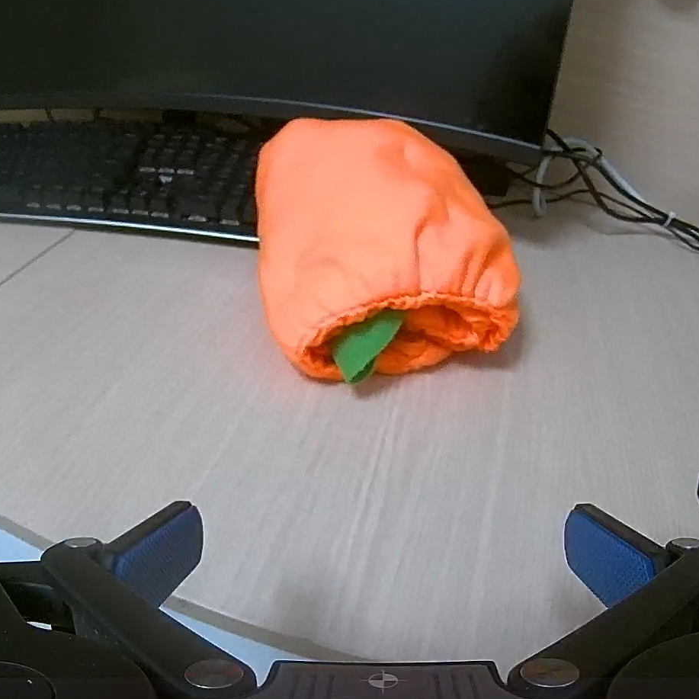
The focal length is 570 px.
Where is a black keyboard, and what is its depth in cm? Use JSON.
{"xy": [97, 174], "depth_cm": 43.2}
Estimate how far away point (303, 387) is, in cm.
31.7
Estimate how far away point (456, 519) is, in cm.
26.2
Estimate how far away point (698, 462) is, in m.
0.31
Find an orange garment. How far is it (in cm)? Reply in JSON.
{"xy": [369, 219], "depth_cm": 30.3}
